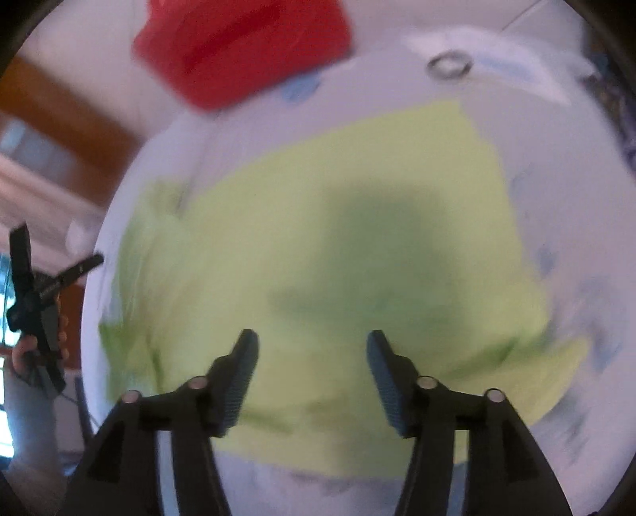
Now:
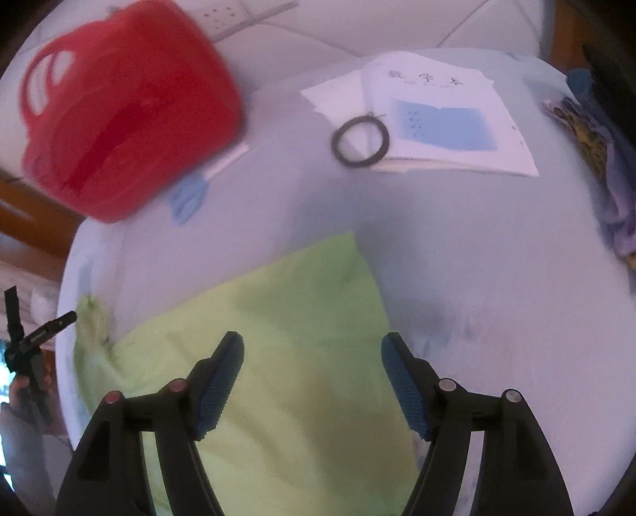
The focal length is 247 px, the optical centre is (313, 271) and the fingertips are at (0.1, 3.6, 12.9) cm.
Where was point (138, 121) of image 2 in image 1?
[268, 20]
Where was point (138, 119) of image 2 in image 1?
[268, 19]
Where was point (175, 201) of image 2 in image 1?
[286, 92]
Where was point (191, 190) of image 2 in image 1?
[304, 84]
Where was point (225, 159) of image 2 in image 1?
[336, 67]
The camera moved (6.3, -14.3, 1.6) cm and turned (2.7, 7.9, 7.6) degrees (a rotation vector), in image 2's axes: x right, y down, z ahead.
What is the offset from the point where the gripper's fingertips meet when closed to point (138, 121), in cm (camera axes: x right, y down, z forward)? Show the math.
Match in image 1: (268, 20)
Lens distortion: too large to triangulate
Estimated depth ≈ 16.7 cm
Right of the camera ≈ -17.7 cm
Down from the camera ≈ -15.2 cm
Offset = (right, down, depth) − fingertips = (-17.7, -15.2, 16.7) − (0.1, 3.6, 12.9) = (-17.8, -18.8, 3.8) cm
Is that point where the fingertips would close? no
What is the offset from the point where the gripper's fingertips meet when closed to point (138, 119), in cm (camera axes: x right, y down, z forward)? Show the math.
Match in image 1: (268, 19)
Lens distortion: too large to triangulate
Estimated depth ≈ 16.5 cm
Right of the camera ≈ -17.6 cm
Down from the camera ≈ -15.3 cm
Offset = (right, down, depth) − fingertips = (-17.6, -15.3, 16.5) − (0.1, 3.6, 12.9) = (-17.7, -18.9, 3.6) cm
Is that point where the fingertips would close? no
